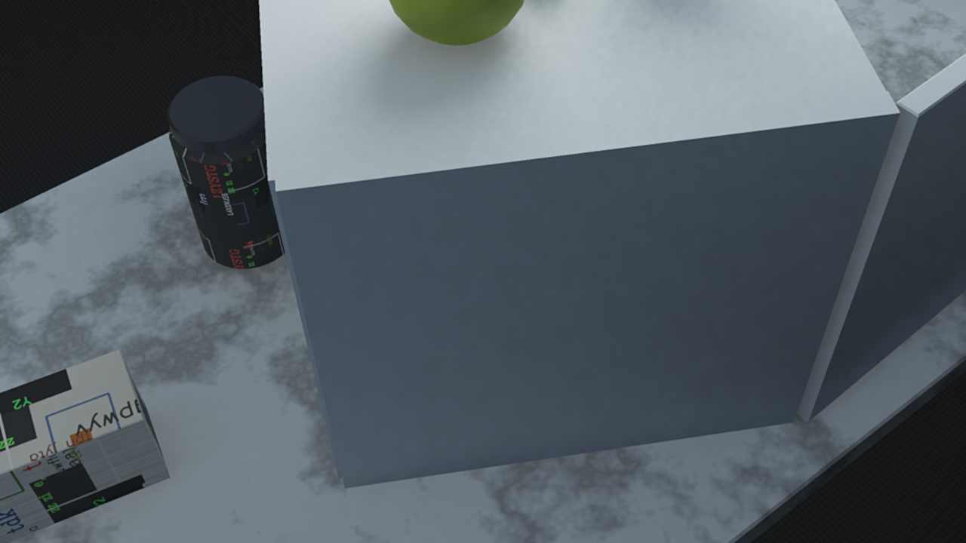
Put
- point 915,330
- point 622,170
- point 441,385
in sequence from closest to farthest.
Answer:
1. point 622,170
2. point 441,385
3. point 915,330

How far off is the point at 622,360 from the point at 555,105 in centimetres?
19.2

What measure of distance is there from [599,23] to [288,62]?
17.0cm

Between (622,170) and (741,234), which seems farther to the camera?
(741,234)

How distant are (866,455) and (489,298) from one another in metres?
1.389

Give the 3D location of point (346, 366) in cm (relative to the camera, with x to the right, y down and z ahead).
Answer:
(-8.0, 5.5, 67.3)

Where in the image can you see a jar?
(226, 169)

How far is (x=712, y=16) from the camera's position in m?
0.633

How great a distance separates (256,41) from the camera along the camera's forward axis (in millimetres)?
2559

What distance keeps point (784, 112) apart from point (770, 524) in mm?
323

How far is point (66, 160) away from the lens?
233.2 centimetres

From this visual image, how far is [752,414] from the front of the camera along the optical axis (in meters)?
0.787

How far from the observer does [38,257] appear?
0.917 metres

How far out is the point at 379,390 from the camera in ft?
2.285

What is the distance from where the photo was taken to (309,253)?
593 mm

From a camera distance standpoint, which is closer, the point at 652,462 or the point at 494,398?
the point at 494,398

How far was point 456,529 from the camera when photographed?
2.486ft

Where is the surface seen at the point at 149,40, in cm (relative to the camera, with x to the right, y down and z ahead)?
(-74.3, -51.5, 257.0)
